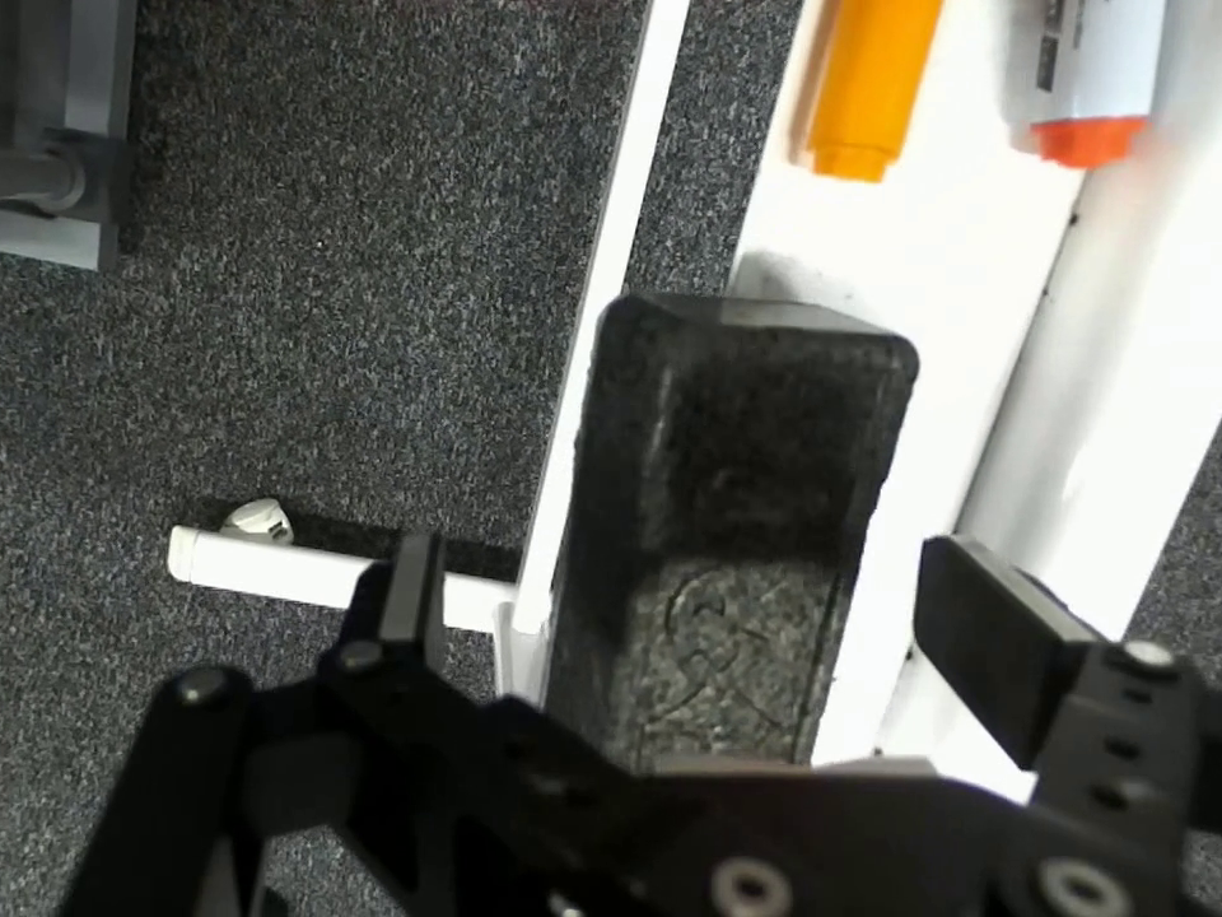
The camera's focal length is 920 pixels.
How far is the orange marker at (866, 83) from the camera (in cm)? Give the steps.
Actual size ≈ 1.7 cm
Edge pixels: (823, 74), (915, 95)
Size in pixels = √((915 - 823)² + (95 - 74)²) = 94 px
Distance = focal length × actual size / size in pixels = 920 × 1.7 / 94 = 16.6 cm
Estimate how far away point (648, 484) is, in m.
0.156
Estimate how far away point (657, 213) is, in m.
0.852
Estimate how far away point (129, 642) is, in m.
1.011
